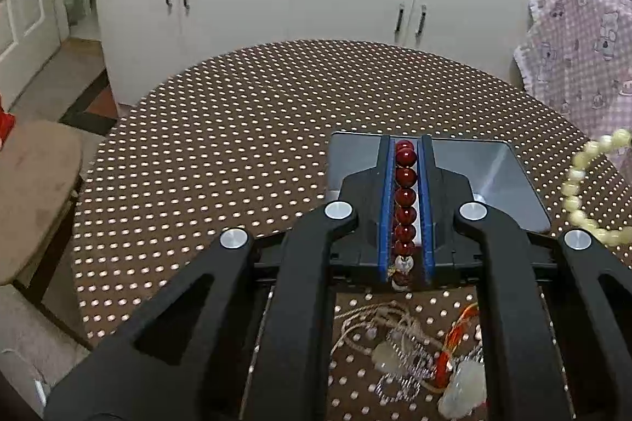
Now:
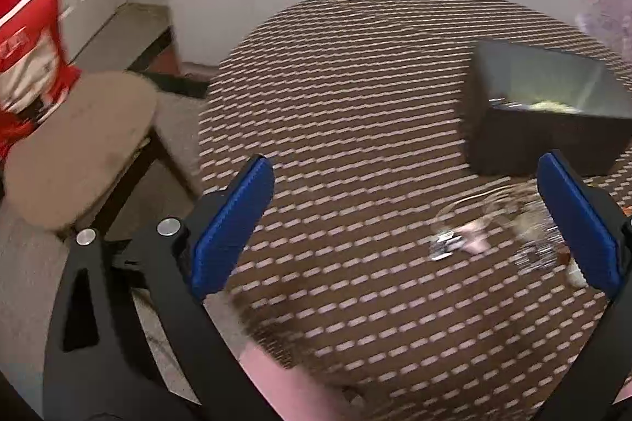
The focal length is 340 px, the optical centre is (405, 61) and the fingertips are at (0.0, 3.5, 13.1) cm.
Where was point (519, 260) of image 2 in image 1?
[377, 391]
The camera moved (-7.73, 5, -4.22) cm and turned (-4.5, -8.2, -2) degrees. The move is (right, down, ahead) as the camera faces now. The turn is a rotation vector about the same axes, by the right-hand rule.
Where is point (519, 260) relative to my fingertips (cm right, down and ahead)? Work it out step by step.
In image 1: (377, 391)
Lens distortion: too large to triangulate
Depth: about 18.0 cm
Right of the camera: about 7.3 cm
Down from the camera: about 12.7 cm
Offset = (right, down, depth) - fingertips = (7.3, 12.7, 18.0) - (0.0, 3.5, 13.1) = (7.3, 9.2, 4.9) cm
Would closing now pinch that exact spot? no
